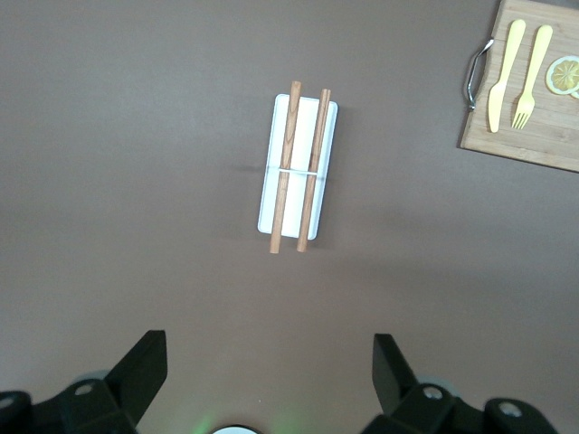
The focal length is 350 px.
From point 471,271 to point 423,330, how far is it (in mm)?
141

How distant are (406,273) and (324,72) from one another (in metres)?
0.384

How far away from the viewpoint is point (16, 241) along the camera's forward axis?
64.9cm

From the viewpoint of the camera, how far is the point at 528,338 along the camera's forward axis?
2.166 ft

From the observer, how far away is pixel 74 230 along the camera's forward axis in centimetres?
64.3

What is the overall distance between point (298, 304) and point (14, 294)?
0.545m

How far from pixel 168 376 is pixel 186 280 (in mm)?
206

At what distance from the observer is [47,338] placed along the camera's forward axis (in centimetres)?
68.2

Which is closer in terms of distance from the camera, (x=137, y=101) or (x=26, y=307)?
(x=137, y=101)

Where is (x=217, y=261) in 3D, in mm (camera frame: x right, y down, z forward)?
(-138, 75, 648)

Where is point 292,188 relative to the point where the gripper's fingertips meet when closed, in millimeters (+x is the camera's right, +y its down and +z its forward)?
(11, -114, 401)

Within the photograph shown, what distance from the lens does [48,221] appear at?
64.1 centimetres

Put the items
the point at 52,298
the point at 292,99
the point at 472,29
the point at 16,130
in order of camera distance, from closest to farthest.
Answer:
1. the point at 292,99
2. the point at 472,29
3. the point at 16,130
4. the point at 52,298

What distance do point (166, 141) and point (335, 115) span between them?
295 mm

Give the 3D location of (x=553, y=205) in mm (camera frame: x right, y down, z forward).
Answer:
(463, -27, 616)

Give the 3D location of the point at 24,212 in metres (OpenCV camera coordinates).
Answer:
(-0.492, -0.016, 0.639)

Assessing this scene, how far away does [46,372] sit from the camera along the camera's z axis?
2.280 ft

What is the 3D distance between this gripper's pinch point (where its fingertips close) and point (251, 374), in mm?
579

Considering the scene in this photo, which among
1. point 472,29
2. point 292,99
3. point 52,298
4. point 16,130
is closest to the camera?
point 292,99

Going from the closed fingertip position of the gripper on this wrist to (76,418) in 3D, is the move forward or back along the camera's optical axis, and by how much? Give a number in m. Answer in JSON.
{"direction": "back", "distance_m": 0.069}

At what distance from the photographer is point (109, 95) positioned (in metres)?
0.600

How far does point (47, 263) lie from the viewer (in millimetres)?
655

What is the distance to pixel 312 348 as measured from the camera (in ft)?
2.210

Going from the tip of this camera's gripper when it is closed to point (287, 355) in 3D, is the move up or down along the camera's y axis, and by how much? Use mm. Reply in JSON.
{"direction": "down", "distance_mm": 199}

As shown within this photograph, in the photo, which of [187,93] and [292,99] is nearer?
[292,99]

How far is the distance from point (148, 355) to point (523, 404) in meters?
0.127

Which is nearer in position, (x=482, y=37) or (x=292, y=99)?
(x=292, y=99)
